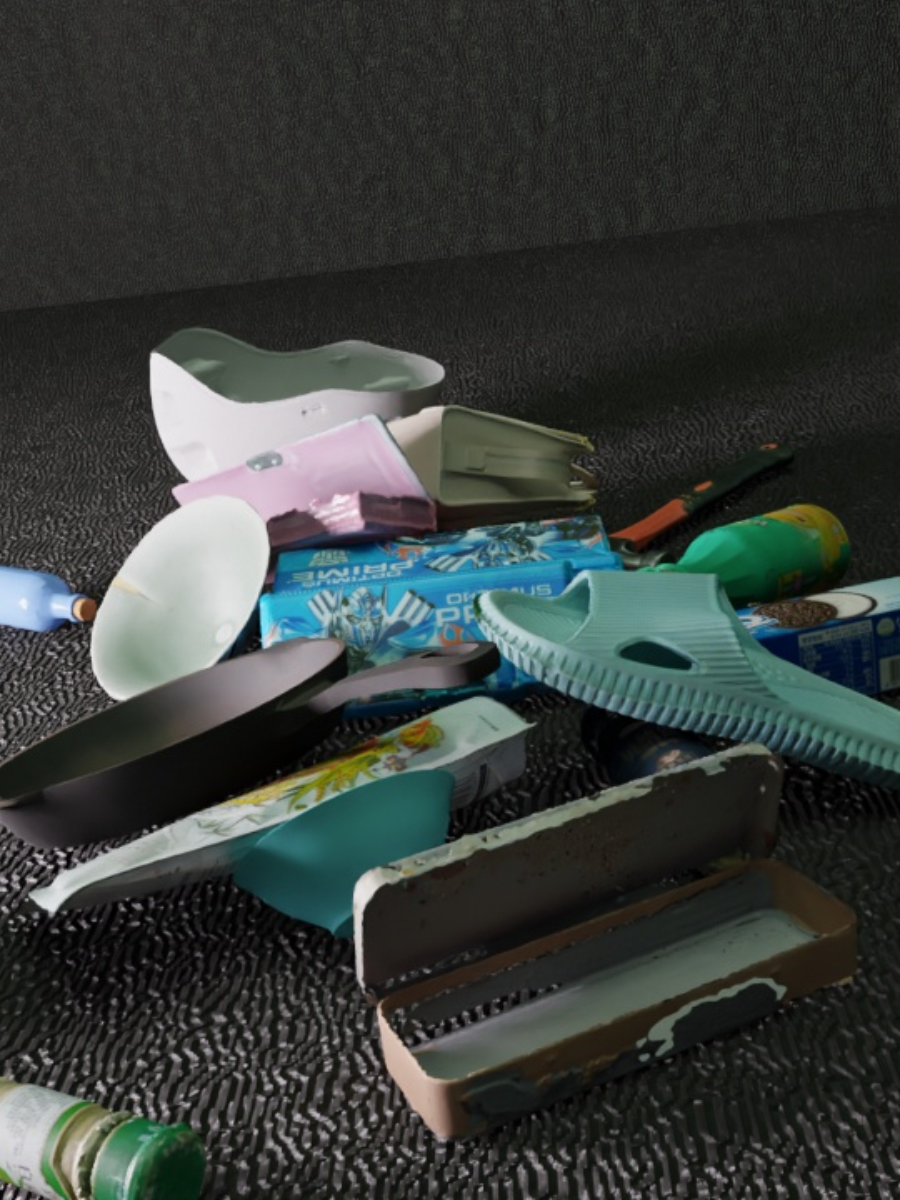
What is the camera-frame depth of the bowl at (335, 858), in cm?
76.0
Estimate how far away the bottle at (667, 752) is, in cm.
82.4
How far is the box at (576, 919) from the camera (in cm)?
67.2
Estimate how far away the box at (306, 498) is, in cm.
118.7
